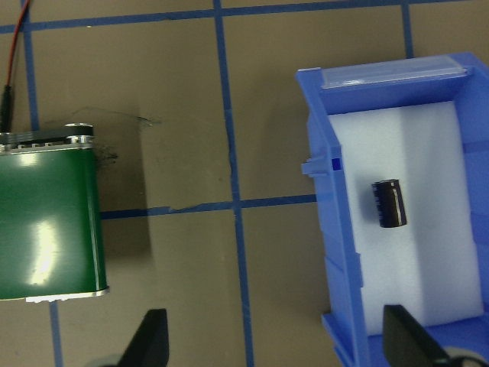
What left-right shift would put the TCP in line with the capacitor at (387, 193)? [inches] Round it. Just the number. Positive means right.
6
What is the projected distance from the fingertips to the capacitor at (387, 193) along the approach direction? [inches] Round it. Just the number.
9
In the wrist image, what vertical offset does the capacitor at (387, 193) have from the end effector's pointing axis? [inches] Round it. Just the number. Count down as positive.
-1
